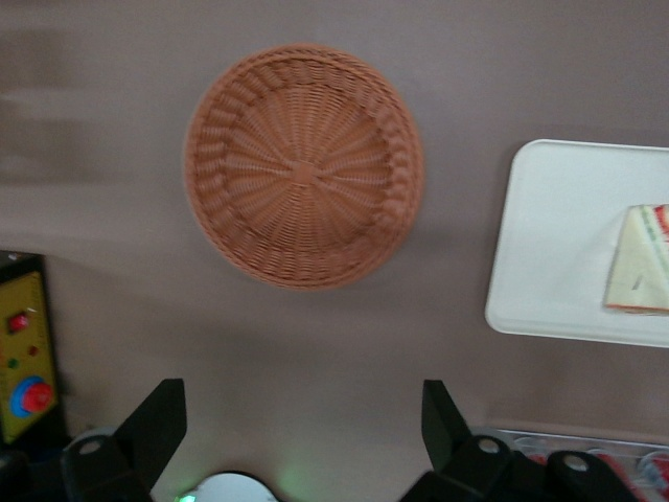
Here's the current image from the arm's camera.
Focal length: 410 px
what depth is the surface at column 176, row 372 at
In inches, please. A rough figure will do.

25

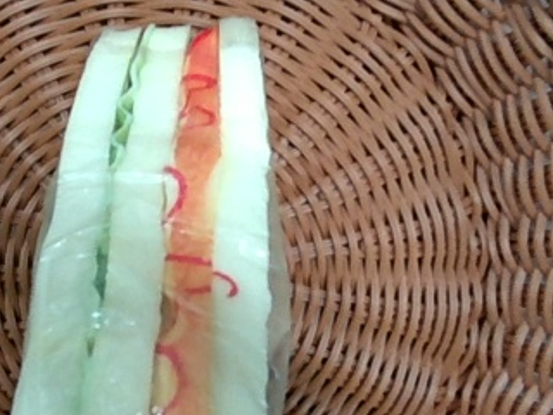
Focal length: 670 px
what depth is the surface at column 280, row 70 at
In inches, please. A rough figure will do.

8

